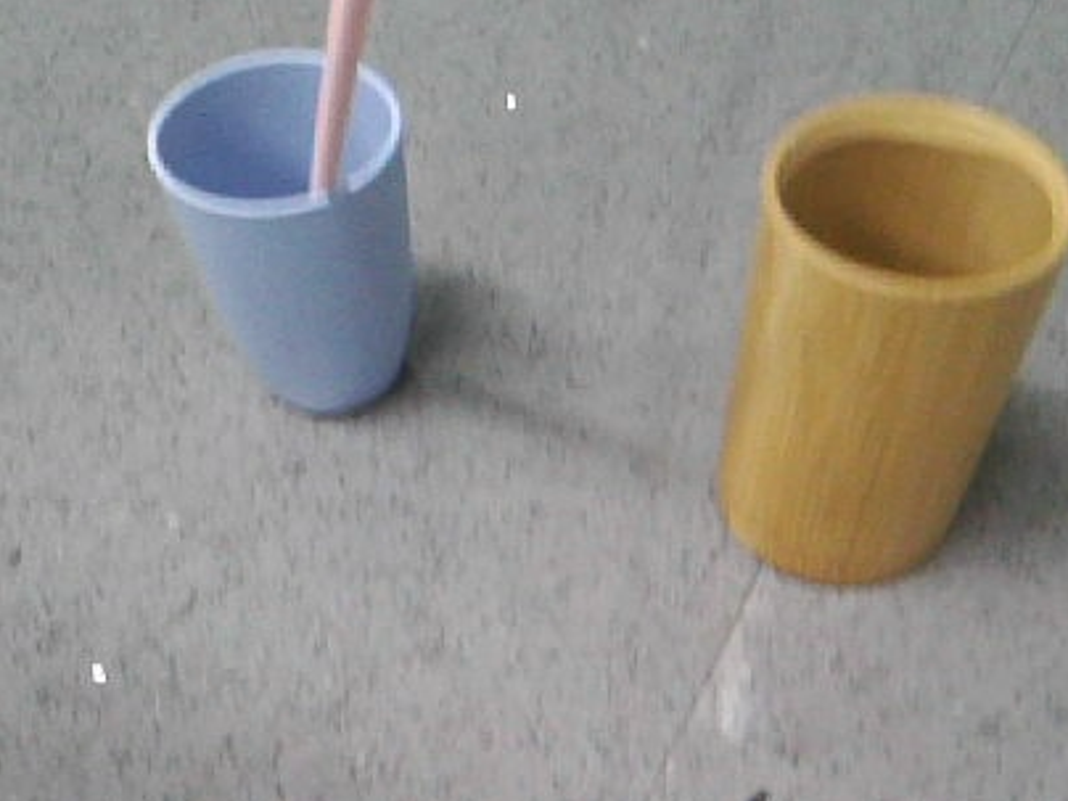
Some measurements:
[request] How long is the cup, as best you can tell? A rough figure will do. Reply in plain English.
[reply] 117 mm end to end.
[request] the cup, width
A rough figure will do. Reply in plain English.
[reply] Maybe 68 mm.
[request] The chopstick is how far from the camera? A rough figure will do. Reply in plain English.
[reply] The depth is 343 mm.
